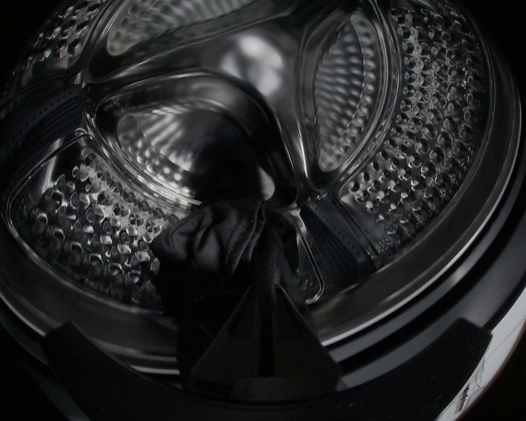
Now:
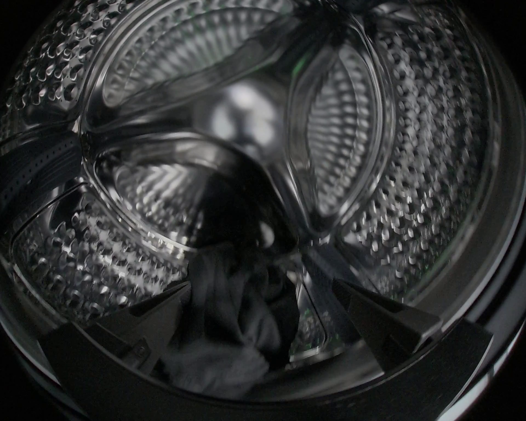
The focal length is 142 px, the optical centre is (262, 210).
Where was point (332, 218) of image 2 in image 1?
[333, 174]
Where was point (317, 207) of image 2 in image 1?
[318, 163]
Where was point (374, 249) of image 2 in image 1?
[368, 208]
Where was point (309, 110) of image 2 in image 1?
[316, 68]
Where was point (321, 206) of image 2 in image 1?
[322, 162]
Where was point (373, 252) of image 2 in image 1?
[367, 210]
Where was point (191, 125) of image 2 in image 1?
[201, 66]
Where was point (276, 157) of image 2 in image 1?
[283, 105]
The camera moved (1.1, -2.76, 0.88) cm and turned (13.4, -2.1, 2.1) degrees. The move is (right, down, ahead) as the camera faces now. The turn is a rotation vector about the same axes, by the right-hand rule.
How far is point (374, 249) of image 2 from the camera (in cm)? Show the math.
In image 1: (368, 208)
Lens distortion: too large to triangulate
Depth by eye ≈ 19.0 cm
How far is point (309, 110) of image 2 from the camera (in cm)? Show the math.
In image 1: (316, 68)
Lens distortion: too large to triangulate
Depth by eye ≈ 13.6 cm
